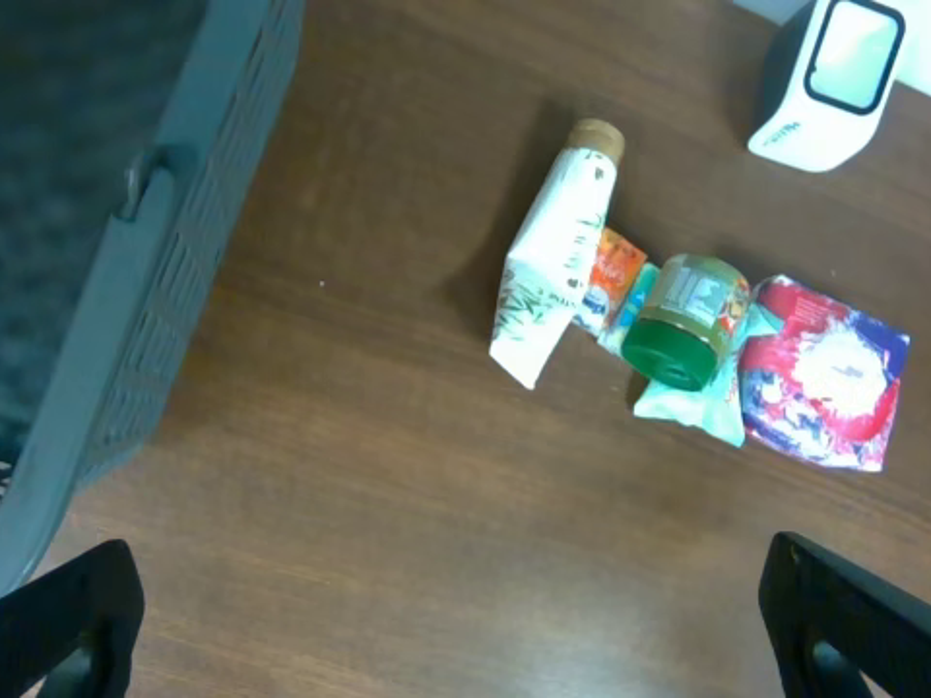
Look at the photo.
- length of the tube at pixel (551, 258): 21.3cm
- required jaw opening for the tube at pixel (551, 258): 6.2cm
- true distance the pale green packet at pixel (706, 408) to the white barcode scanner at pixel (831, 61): 30.4cm
